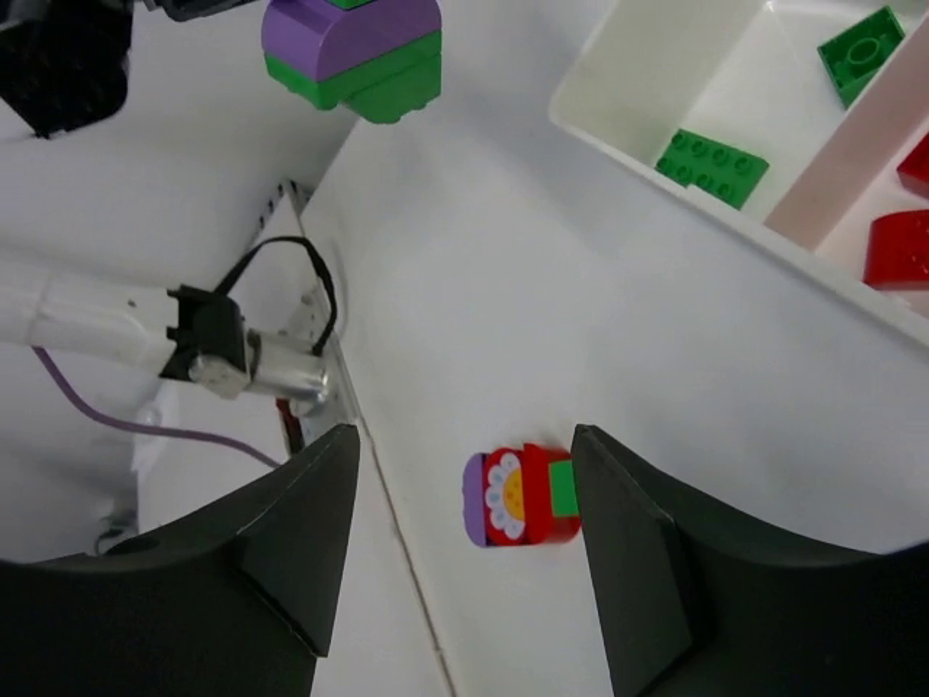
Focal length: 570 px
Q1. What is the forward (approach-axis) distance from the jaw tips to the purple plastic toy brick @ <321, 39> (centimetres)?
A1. Close to 12.7 cm.

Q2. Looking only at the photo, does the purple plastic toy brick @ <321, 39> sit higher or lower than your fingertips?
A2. The purple plastic toy brick @ <321, 39> is higher in the photo.

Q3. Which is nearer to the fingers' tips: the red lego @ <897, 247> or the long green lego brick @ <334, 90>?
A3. Go with the long green lego brick.

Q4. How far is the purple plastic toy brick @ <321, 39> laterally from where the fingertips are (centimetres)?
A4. Close to 4.8 cm left.

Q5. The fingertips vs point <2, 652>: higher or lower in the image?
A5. The fingertips are higher in the image.

